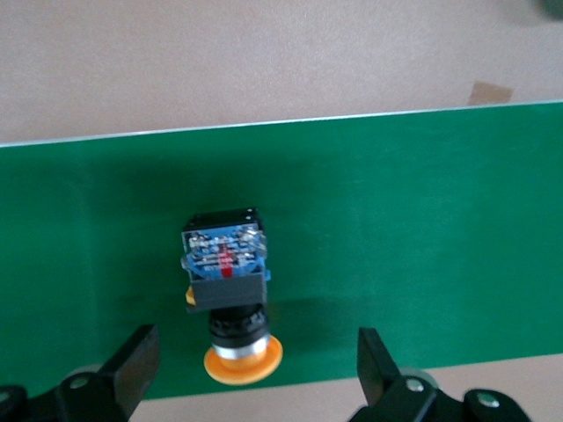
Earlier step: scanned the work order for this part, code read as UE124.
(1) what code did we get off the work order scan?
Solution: The work order code was UE124.
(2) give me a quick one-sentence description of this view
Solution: A switch-like part with a clear-sided body and a round orange cap lies on a green strip, with two black gripper fingers at the bottom edge of the view.
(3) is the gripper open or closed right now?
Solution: The gripper is open, with its two fingers spread apart.
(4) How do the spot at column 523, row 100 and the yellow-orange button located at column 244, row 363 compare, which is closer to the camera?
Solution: the yellow-orange button located at column 244, row 363
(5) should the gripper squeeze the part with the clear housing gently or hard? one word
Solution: Gently
